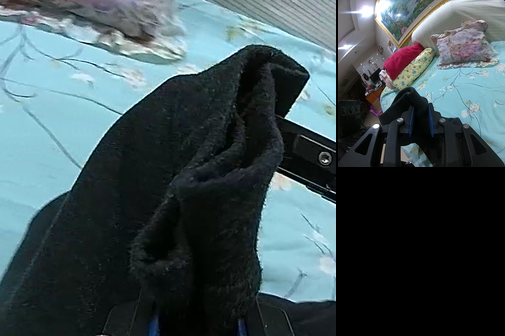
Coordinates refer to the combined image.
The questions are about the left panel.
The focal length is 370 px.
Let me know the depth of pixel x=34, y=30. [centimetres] 46.5
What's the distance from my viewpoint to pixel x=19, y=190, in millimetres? 311
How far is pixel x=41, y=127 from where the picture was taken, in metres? 0.367
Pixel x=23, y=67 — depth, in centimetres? 41.0
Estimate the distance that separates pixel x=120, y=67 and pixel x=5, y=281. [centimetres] 33.1
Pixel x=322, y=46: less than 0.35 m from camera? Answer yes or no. no
